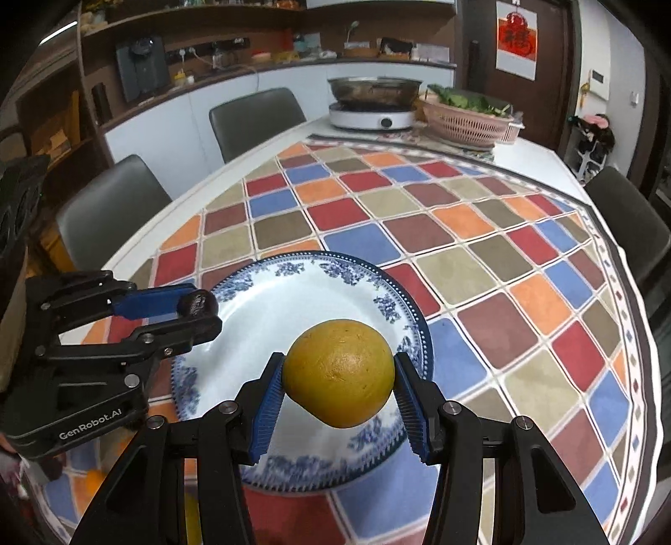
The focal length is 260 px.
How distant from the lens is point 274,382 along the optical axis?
9.5 cm

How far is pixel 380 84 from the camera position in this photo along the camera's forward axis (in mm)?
448

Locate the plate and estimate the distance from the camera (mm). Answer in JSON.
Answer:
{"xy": [251, 305], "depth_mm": 235}

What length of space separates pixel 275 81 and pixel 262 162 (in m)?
1.02

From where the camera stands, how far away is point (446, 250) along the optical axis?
274 mm

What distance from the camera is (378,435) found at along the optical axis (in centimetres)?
14.9

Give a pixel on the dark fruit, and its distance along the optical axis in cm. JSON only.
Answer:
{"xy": [198, 302], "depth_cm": 14.3}

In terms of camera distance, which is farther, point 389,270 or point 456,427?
point 389,270

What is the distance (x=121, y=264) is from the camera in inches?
12.30

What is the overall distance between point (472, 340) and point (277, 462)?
0.596 feet

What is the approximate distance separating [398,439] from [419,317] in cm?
9.8

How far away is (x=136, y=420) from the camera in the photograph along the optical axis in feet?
0.22

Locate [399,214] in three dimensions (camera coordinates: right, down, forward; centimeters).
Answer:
(7.8, -9.7, 32.3)

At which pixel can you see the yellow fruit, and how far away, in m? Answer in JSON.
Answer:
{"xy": [339, 372], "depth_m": 0.097}

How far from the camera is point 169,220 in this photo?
1.229 ft

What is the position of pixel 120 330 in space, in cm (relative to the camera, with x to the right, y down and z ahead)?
(-26.4, 5.1, 22.7)

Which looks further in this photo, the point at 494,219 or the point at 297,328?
the point at 494,219

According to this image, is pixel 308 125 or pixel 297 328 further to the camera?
pixel 308 125

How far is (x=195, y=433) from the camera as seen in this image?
6.6 cm

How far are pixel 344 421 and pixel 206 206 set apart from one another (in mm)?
416
